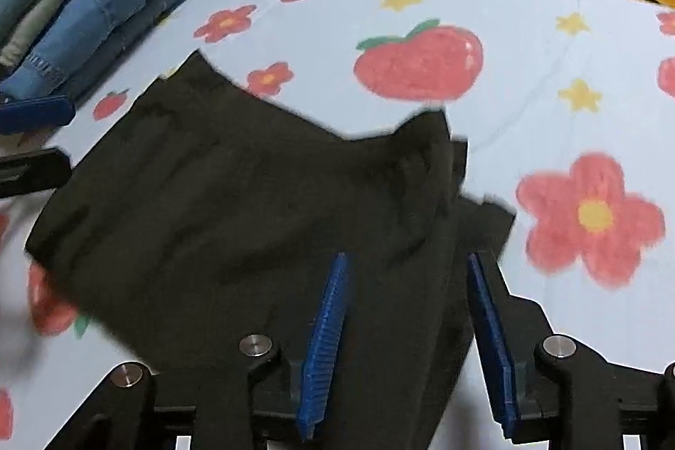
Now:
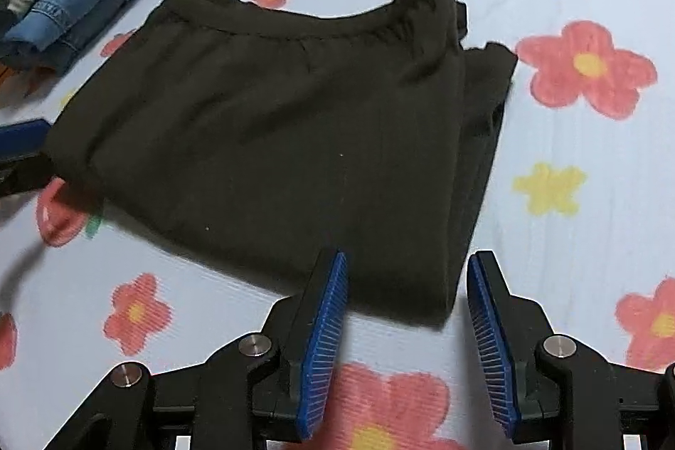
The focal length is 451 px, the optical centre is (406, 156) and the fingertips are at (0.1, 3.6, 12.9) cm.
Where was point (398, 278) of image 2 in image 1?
out of view
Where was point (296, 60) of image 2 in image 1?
[282, 192]
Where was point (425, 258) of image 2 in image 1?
out of view
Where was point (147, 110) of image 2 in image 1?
[129, 223]
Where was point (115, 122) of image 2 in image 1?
[97, 229]
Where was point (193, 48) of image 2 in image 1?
[177, 151]
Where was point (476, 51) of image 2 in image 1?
[471, 208]
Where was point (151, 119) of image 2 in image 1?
[130, 233]
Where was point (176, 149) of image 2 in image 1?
[155, 277]
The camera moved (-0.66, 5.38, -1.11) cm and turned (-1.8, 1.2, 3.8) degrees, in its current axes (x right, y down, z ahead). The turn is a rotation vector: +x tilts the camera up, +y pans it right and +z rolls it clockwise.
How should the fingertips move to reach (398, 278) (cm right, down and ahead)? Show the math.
Match in image 1: out of view, so can't triangulate
Depth by eye: about 13.2 cm
Right of the camera = (x - centre x) * depth / focal length = (398 - 406) * 13.2 / 451 = -0.2 cm
Down from the camera = (y - centre y) * depth / focal length = (278 - 156) * 13.2 / 451 = 3.6 cm
From the fingertips = (right, down, depth) - fingertips = (-0.2, 3.6, 13.2) - (0.1, 3.6, 12.9) = (-0.3, 0.0, 0.3) cm
Between the fingers? yes
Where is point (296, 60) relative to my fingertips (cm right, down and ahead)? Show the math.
Match in image 1: (282, 192)
Lens distortion: small
With the camera's turn undone = (282, 192) rotated by (1.8, -1.2, -3.8) degrees = (274, 186)
Shift in y = 186 - 60 = 126 px
Pixels from centre = 186 - 156 = 30 px
Depth = (focal length * move down - pixels from centre * move ahead) / shift = (451 * 5.38 - 30 * (-1.11)) / 126 = (2426.38 - (-33.3)) / 126 = 2459.68 / 126 = 19.5 cm
Right of the camera: about -4.9 cm
Down from the camera: about -4.3 cm
From the fingertips = (right, down, depth) - fingertips = (-4.9, -4.3, 19.5) - (0.1, 3.6, 12.9) = (-5.0, -7.9, 6.6) cm
Between the fingers? no
